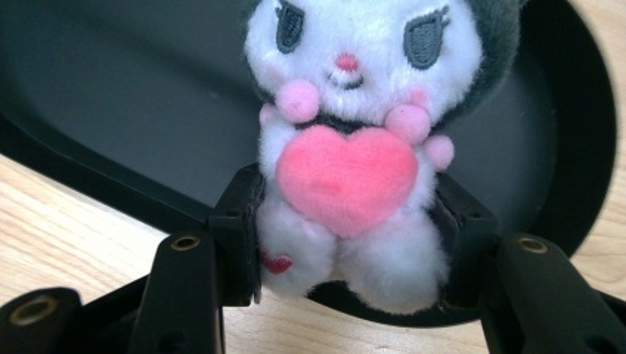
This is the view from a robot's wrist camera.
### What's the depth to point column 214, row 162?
15.2 cm

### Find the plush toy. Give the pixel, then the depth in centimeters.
column 347, row 155, 7.2 cm

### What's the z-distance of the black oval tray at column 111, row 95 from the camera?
15.2 cm

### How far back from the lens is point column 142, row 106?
15.2 cm

